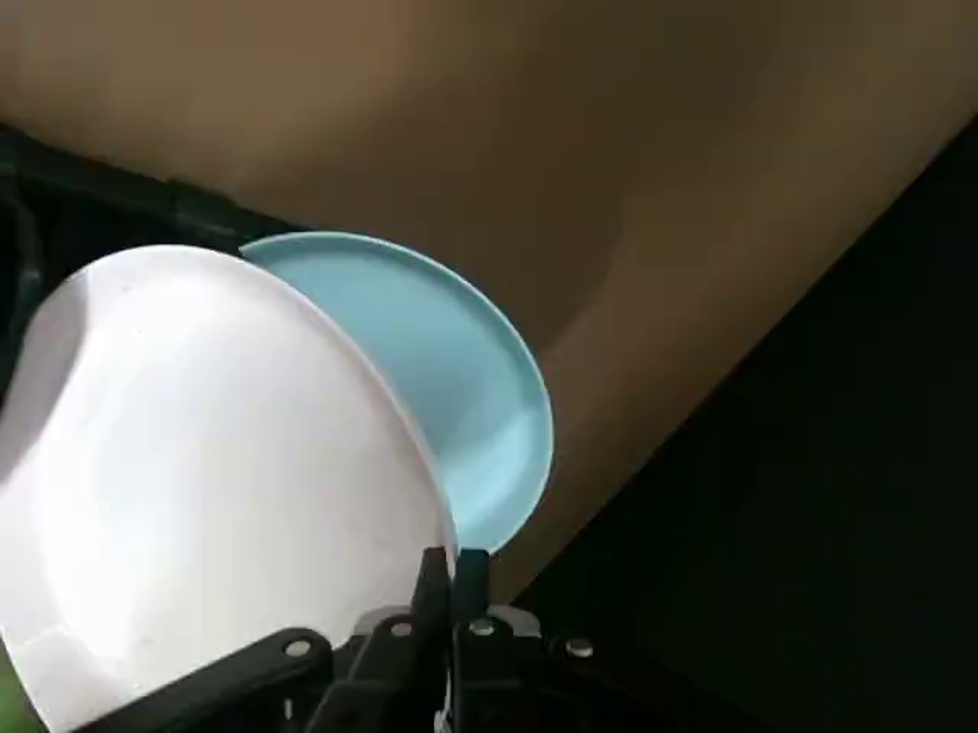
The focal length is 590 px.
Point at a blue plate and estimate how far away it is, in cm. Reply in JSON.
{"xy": [453, 396], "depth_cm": 28.0}
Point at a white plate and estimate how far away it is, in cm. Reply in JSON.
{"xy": [214, 474], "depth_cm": 18.2}
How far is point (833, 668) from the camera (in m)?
0.50
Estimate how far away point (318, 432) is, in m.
0.17
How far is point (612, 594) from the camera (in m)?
0.66
